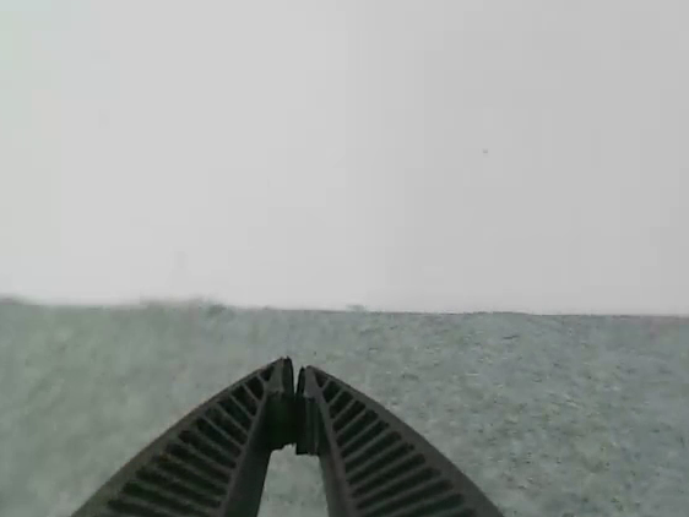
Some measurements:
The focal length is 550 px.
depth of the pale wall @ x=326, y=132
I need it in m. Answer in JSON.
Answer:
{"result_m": 0.400}
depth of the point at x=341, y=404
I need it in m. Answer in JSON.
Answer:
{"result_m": 0.110}
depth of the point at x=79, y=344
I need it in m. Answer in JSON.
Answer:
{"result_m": 0.393}
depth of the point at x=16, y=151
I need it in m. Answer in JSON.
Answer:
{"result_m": 0.435}
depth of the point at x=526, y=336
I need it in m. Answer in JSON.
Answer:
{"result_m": 0.399}
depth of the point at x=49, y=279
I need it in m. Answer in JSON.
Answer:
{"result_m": 0.457}
